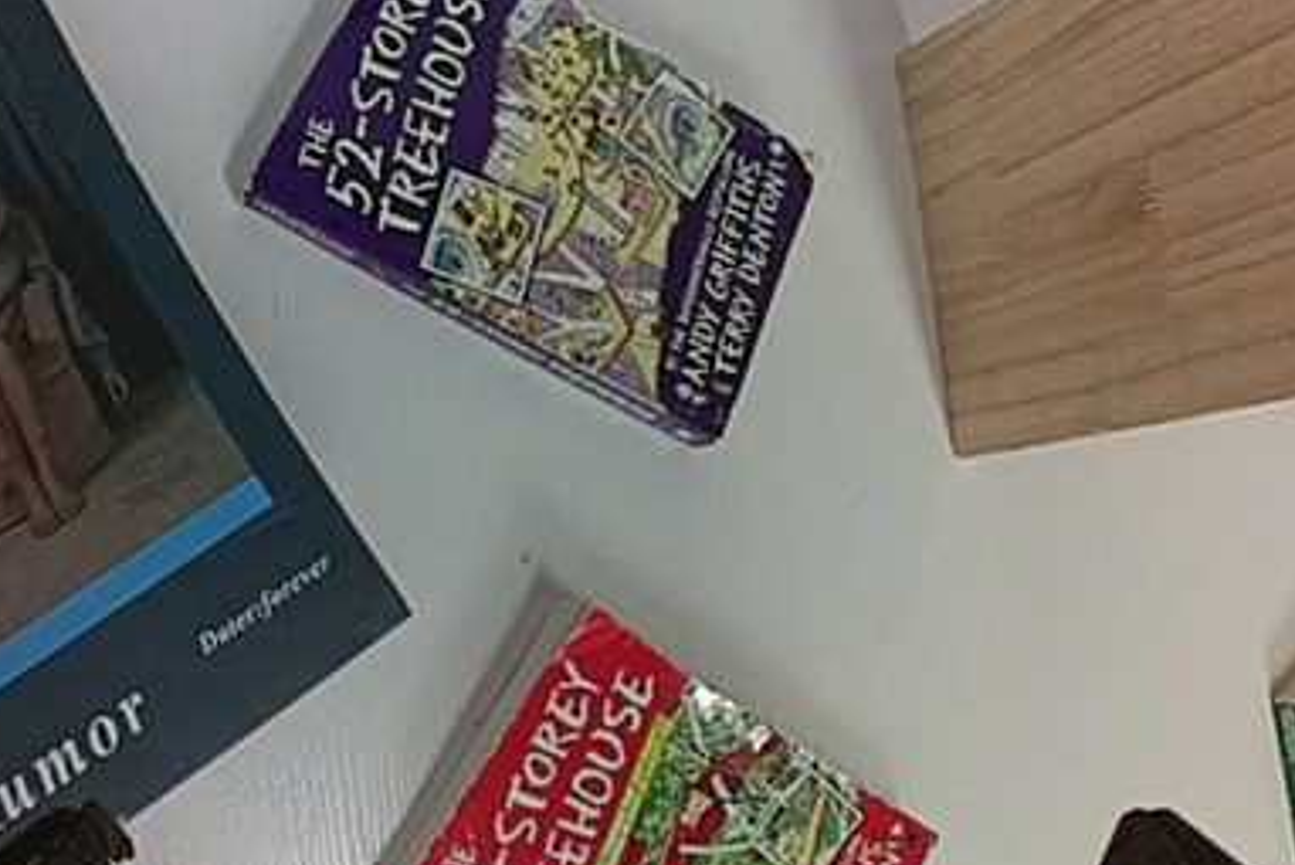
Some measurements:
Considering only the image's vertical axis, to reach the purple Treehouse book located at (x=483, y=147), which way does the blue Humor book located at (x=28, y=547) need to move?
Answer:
up
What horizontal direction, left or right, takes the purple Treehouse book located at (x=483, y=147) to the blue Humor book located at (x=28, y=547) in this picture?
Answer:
left
